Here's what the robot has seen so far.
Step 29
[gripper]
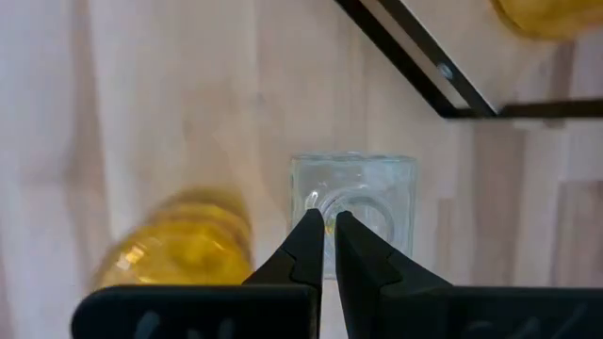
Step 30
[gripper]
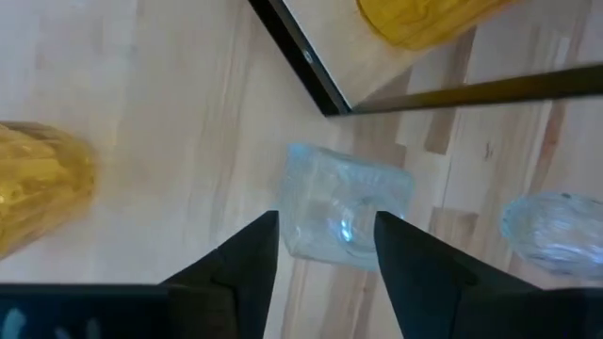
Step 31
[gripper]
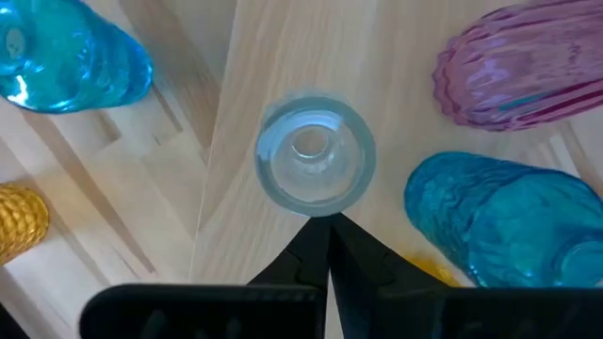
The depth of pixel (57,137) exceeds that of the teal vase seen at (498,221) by 12.6cm.
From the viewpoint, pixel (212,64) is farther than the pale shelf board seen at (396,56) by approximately 4.3cm.
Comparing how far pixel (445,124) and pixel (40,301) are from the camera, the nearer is pixel (445,124).
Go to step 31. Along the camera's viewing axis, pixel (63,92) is 16.5cm out.
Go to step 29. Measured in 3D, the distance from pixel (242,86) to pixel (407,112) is 10.7cm.
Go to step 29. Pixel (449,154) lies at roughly 20.9cm from the camera.
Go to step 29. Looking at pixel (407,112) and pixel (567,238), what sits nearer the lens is pixel (407,112).
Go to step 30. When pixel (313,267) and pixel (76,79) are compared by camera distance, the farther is pixel (313,267).
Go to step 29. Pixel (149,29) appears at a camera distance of 16.7cm.
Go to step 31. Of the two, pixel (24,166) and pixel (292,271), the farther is pixel (24,166).
